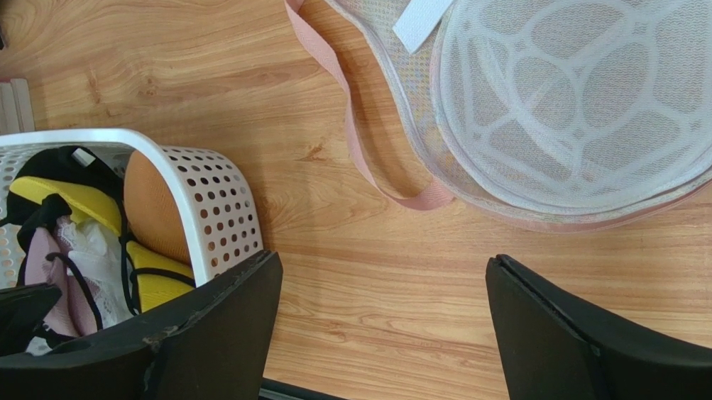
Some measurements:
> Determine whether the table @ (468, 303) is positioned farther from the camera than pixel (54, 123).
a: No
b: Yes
a
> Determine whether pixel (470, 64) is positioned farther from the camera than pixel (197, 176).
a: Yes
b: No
b
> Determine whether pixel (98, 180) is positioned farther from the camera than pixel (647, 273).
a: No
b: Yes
b
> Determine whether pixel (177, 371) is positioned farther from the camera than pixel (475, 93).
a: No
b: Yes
a
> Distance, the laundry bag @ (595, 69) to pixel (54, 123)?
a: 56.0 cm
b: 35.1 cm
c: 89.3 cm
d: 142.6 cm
a
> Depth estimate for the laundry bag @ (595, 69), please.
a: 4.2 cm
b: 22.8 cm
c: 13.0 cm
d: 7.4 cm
b
